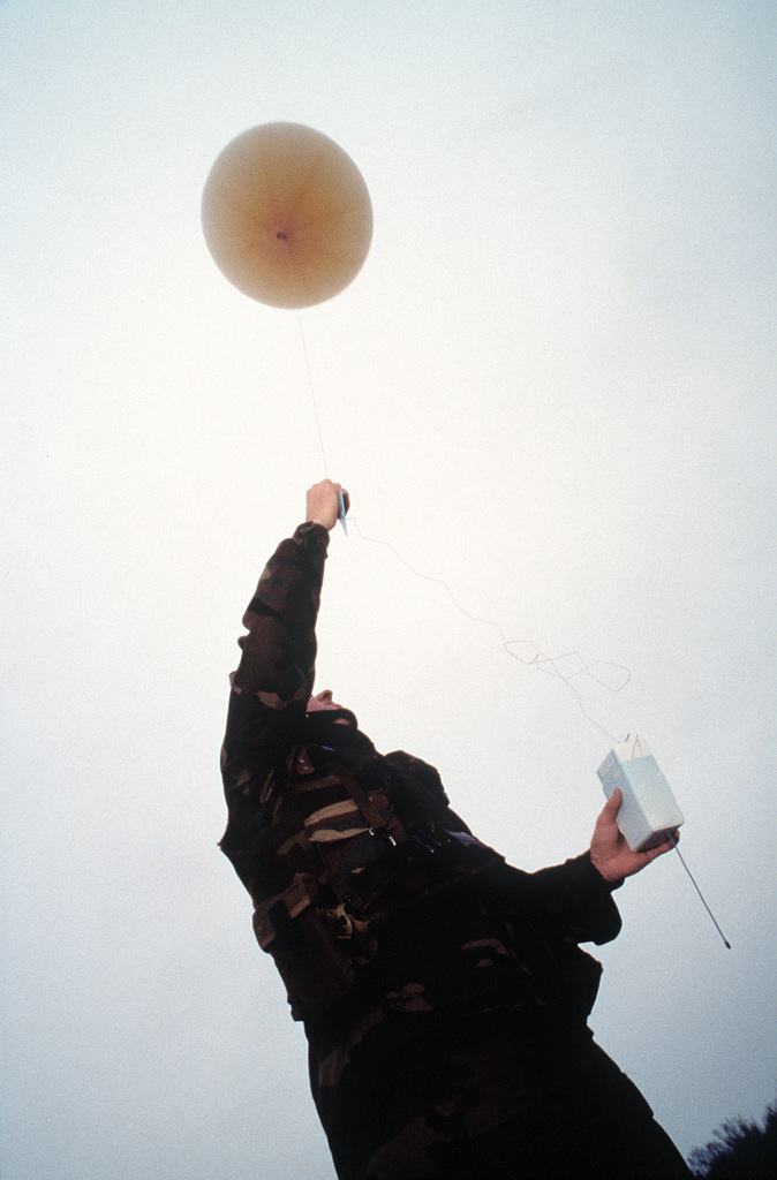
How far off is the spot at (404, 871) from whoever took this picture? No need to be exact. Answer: 872 mm.
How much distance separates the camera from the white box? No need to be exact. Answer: 861 mm.
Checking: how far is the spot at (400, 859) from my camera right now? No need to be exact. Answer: 893 mm.
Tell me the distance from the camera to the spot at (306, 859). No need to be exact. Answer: 903 mm.
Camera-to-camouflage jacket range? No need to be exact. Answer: 911 mm.
